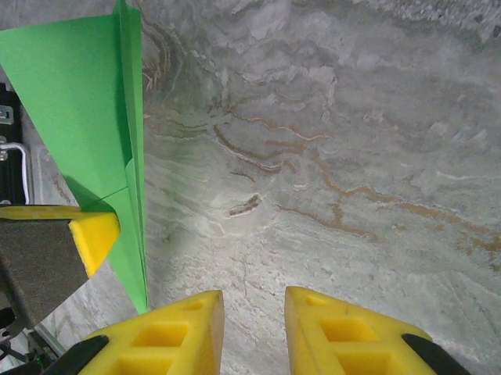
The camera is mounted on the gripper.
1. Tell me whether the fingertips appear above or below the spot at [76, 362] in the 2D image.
above
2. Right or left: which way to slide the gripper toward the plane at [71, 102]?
left
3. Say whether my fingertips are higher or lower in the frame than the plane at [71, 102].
lower
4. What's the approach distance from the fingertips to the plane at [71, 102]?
3.7 inches
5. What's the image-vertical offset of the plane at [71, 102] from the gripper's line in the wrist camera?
1.7 inches up
